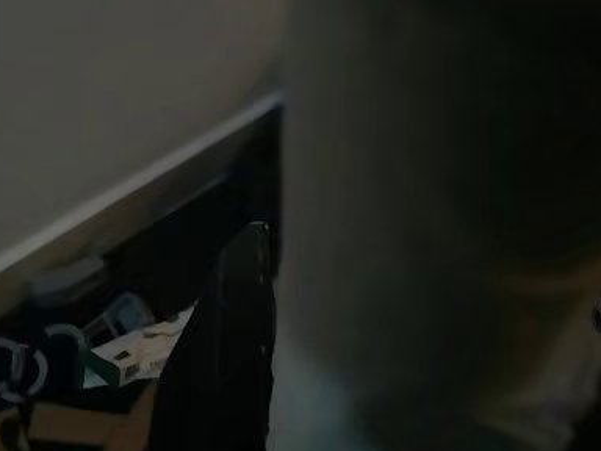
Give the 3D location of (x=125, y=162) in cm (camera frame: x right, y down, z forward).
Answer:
(-17.3, -6.2, 61.1)

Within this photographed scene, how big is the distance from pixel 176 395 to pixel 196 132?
1.954 ft

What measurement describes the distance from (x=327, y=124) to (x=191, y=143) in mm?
626

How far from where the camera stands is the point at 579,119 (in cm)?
4.1

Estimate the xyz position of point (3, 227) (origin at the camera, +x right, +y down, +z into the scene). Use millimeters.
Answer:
(-271, 2, 560)

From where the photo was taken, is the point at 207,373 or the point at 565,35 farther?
the point at 207,373

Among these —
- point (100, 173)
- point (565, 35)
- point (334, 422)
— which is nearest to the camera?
point (565, 35)

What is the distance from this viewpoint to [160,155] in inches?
25.20

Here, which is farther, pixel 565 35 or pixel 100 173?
pixel 100 173

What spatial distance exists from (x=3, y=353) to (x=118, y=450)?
0.508ft

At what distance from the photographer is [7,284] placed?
610 millimetres

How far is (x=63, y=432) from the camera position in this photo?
0.593 metres

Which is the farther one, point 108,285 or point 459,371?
point 108,285

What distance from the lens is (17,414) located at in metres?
0.598

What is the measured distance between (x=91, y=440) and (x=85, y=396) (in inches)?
1.64

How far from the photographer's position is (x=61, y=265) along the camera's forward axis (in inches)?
25.31

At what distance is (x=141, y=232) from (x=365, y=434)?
660 millimetres

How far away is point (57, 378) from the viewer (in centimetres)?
61.4

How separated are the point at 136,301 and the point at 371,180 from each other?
2.060ft

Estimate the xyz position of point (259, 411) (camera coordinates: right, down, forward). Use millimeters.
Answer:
(-5, 20, 70)

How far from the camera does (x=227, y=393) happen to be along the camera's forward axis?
0.072 metres

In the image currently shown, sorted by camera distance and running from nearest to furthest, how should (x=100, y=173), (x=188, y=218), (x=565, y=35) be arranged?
(x=565, y=35) → (x=100, y=173) → (x=188, y=218)

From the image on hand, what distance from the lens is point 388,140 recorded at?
0.154ft
